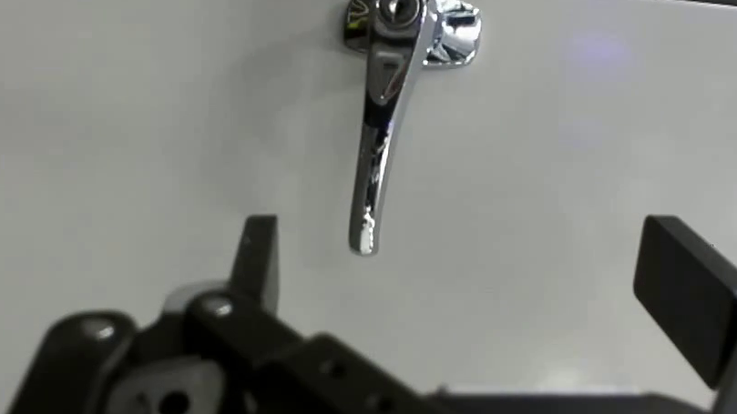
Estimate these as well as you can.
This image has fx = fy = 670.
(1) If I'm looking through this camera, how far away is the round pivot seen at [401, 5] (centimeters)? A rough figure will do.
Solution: 25 cm
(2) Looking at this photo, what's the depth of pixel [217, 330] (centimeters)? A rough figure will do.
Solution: 11 cm
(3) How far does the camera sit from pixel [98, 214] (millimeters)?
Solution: 309 mm
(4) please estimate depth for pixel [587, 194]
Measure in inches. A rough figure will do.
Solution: 11 in
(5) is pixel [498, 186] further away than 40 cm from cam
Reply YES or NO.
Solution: NO
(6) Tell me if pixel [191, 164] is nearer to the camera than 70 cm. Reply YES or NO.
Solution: YES
